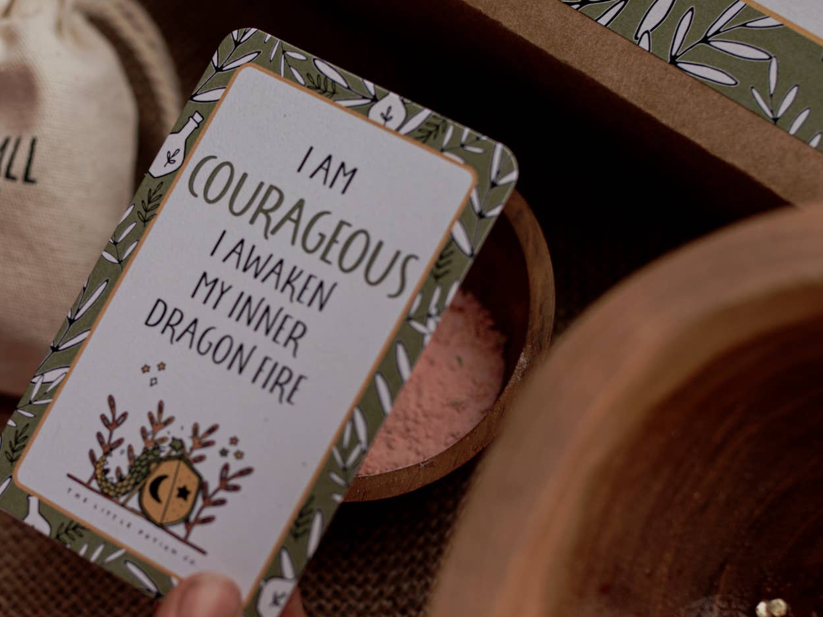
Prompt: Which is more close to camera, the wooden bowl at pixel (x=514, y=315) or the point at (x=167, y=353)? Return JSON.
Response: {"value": "point at (x=167, y=353)"}

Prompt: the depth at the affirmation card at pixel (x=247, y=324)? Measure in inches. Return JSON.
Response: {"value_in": 8.9}

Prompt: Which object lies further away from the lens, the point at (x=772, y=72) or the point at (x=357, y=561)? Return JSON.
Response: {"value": "point at (x=357, y=561)"}

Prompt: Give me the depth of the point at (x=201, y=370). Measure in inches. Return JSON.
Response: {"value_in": 8.9}

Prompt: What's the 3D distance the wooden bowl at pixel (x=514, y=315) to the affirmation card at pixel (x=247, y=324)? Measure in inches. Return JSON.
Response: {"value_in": 2.6}

